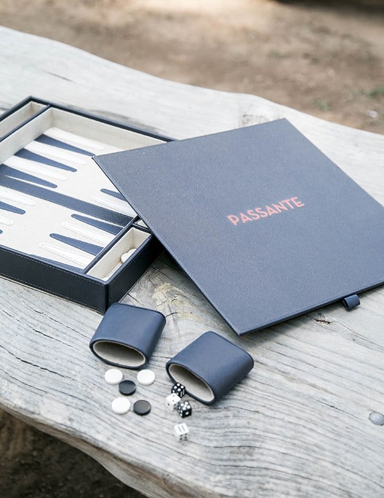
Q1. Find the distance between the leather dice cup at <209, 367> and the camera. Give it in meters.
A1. 1.157

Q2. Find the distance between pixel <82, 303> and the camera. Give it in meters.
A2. 1.279

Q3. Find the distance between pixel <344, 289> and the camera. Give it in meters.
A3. 1.301

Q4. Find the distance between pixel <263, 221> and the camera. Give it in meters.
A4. 1.359

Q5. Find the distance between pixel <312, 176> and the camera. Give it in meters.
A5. 1.477

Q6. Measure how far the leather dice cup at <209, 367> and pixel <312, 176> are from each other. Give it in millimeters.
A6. 438

